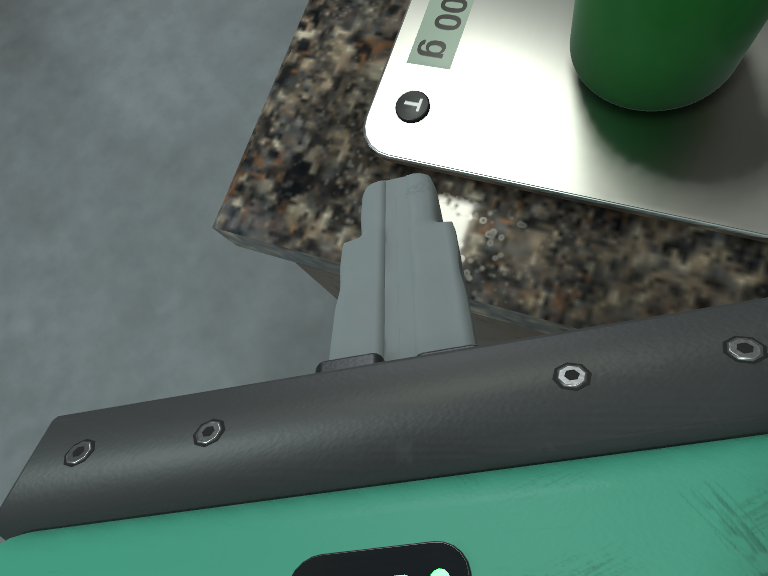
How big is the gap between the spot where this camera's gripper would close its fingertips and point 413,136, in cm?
12.7

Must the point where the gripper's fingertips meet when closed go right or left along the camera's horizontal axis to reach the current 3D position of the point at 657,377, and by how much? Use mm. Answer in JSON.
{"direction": "right", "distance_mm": 28}

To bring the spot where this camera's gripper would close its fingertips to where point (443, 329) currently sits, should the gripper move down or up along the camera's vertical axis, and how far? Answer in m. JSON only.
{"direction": "down", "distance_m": 0.032}

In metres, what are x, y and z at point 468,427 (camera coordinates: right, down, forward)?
(0.010, 0.017, 0.068)

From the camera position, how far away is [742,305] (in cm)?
7.3

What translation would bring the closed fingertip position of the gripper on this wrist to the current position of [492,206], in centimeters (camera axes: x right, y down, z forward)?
(4.9, -1.7, 11.6)

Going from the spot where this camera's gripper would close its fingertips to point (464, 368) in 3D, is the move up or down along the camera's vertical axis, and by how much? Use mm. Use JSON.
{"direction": "down", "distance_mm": 35}

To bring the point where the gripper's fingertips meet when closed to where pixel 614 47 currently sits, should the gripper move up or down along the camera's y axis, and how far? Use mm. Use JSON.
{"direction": "up", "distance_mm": 74}

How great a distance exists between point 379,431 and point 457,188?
0.750ft

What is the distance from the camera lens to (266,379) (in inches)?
49.05

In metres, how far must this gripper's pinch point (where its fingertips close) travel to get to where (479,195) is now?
0.13

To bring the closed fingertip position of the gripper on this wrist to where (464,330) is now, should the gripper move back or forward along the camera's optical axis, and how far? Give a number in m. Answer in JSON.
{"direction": "back", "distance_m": 0.062}

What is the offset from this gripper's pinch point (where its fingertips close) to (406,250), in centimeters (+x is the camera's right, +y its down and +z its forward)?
(-0.1, 1.5, -3.7)

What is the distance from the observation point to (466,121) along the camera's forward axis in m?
0.28

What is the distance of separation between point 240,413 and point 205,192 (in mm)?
1436

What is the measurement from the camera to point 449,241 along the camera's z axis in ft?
0.41

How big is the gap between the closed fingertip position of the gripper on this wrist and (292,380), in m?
0.09

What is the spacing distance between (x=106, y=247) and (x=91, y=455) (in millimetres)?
1525

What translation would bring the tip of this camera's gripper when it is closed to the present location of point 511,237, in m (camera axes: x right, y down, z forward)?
(0.057, -0.001, 0.109)

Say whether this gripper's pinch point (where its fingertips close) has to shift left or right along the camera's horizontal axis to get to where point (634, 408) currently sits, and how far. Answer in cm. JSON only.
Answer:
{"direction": "right", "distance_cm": 2.4}
